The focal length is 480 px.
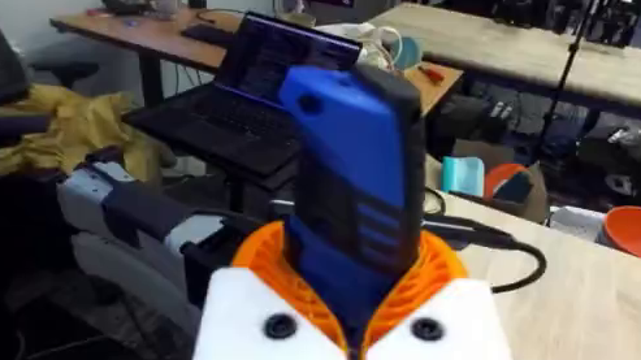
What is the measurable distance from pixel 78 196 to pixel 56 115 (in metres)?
1.235

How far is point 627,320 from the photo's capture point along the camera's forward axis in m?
0.659

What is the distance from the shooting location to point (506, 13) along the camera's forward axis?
2.458 meters

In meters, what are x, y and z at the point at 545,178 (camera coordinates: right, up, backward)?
(1.109, 0.006, -2.296)

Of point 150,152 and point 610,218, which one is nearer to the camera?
point 610,218

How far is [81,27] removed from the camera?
1.781 m

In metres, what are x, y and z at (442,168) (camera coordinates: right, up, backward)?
(0.268, 0.025, -1.032)

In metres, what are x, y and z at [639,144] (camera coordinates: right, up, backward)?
(1.540, 0.170, -2.233)

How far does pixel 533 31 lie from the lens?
2.388m

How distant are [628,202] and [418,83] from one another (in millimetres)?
1369

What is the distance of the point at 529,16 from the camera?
2422 millimetres

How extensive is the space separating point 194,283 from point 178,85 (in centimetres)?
228.1

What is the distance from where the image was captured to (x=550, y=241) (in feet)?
2.608

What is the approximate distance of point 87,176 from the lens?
1.538ft

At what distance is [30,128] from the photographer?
1228 millimetres

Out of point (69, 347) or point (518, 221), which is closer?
point (518, 221)

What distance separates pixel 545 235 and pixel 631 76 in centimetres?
160.2

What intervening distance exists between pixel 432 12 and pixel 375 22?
435 mm

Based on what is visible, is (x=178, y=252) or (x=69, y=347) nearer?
(x=178, y=252)

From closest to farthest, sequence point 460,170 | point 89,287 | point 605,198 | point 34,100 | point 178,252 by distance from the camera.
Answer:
point 178,252, point 460,170, point 34,100, point 89,287, point 605,198

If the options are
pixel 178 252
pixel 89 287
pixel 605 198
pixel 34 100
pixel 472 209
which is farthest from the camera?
pixel 605 198

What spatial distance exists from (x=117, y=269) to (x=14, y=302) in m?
1.508

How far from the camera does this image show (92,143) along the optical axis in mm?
1417
